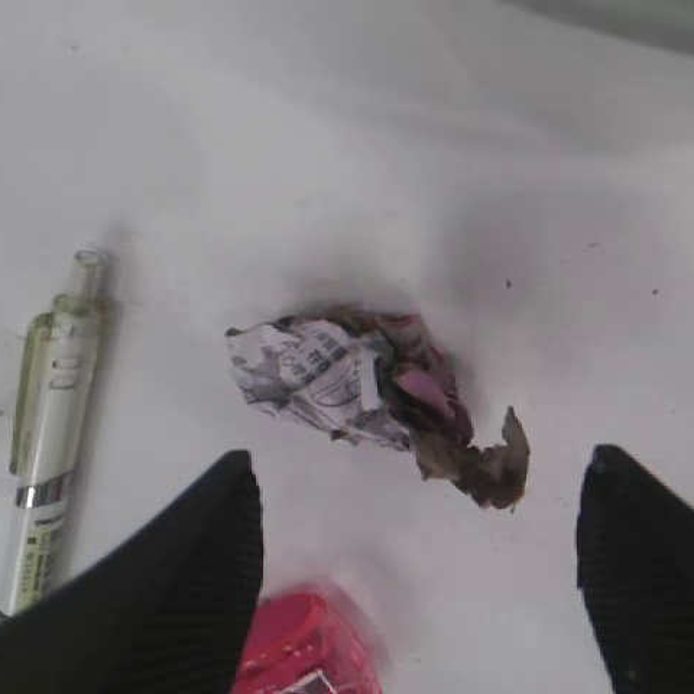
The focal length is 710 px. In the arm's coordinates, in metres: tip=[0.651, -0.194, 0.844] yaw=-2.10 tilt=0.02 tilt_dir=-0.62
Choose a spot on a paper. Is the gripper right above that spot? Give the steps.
Paper: pixel (399, 375)
Going straight down, the gripper lands at: (413, 390)
Error right in the image ≈ -0.003 m
Error up in the image ≈ 0.003 m
Image right, in the arm's axes = (cos(yaw), sin(yaw)) = (cos(-2.10), sin(-2.10)) = (-0.505, -0.863)
Image up, in the arm's axes = (-sin(yaw), cos(yaw)) = (0.863, -0.505)
Move = error right × image right + error up × image up = -0.003 × (-0.505, -0.863) + 0.003 × (0.863, -0.505) = (0.004, 0.001) m
Goal = tip + move = (0.651, -0.194) + (0.004, 0.001) = (0.655, -0.193) m
Distance to move = √(0.004² + 0.001²) = 0.004 m
Lined up (within 0.02 m)? 0.004 < 0.02, so yes
